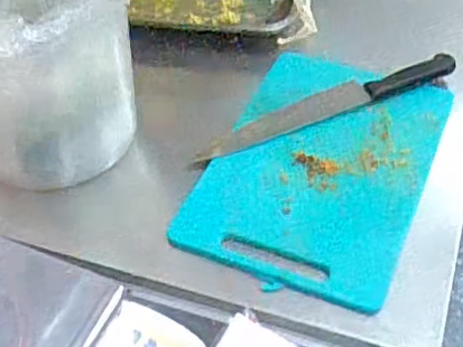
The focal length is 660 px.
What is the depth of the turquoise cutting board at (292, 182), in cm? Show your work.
Endpoints: (348, 64), (267, 292)
Actual size ≈ 28.8 cm
Size in pixels = √((348 - 267)² + (292 - 64)²) = 242 px
Depth = focal length × actual size / size in pixels = 660 × 28.8 / 242 = 78.5 cm
